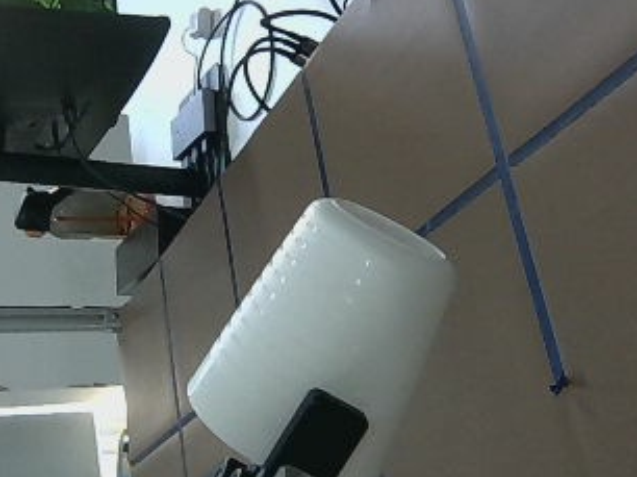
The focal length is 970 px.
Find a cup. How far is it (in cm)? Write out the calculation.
Pixel: (323, 328)
Edge pixels: (278, 438), (374, 212)
Size in pixels = √((374 − 278)² + (438 − 212)²) = 246 px
Real size ≈ 8.5 cm
Depth = focal length × real size ÷ size in pixels = 970 × 8.5 ÷ 246 = 33.5 cm
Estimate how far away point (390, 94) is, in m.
0.804
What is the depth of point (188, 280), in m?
1.244
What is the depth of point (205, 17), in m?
1.393
